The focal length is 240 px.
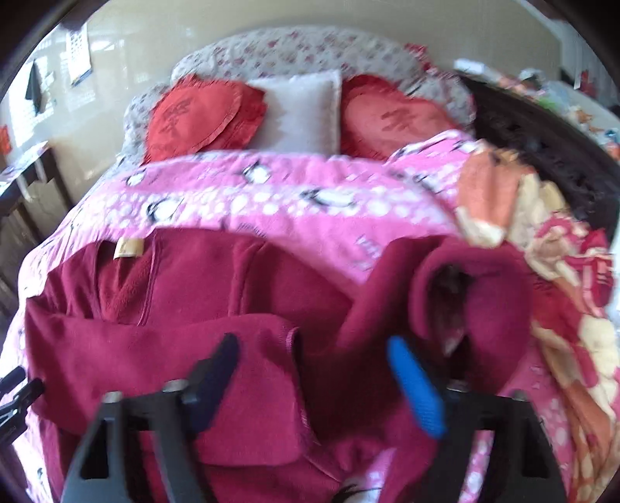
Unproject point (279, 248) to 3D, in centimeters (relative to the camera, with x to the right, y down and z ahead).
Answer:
(-2.4, -2.0, 17.5)

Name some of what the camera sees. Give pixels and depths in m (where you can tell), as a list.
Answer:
- sweater (186, 293): 0.166 m
- white pillow (298, 112): 0.521 m
- floral orange blanket (562, 271)

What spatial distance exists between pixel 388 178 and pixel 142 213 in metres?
0.301

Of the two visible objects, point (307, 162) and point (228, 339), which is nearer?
point (228, 339)

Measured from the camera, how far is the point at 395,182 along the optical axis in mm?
250

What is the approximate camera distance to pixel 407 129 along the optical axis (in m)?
0.538

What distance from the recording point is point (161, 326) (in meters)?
0.161

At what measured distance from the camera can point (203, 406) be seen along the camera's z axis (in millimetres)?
65

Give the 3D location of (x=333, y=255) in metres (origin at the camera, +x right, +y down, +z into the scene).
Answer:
(0.017, -0.015, 0.192)

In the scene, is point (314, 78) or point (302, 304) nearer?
point (302, 304)

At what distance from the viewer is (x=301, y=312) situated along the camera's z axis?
15.3 cm

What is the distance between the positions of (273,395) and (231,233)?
12.5cm

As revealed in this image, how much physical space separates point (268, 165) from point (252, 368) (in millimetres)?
250

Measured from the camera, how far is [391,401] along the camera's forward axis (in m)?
0.124

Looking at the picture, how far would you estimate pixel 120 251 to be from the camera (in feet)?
0.593

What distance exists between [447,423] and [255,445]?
0.106 m

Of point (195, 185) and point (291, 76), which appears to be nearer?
point (195, 185)

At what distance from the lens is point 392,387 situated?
127 mm
